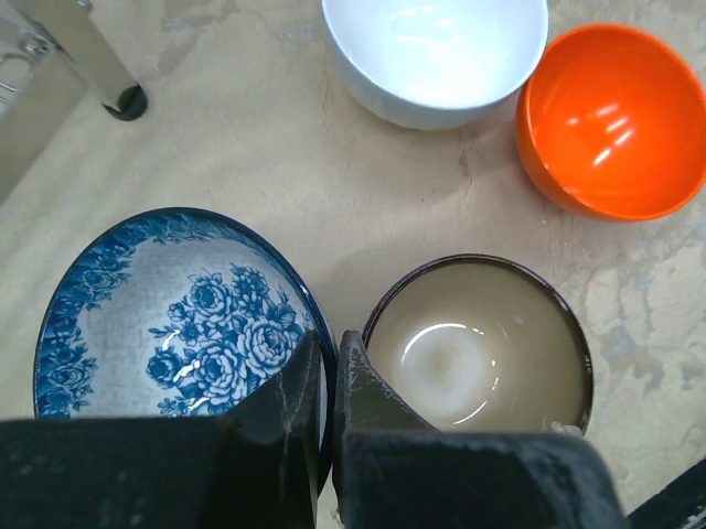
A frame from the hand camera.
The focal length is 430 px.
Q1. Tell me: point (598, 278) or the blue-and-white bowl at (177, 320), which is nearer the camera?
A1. The blue-and-white bowl at (177, 320).

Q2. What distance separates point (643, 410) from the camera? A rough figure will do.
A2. ~265 mm.

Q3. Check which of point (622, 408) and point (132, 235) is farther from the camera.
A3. Point (622, 408).

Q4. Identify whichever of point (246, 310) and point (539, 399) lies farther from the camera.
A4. Point (539, 399).

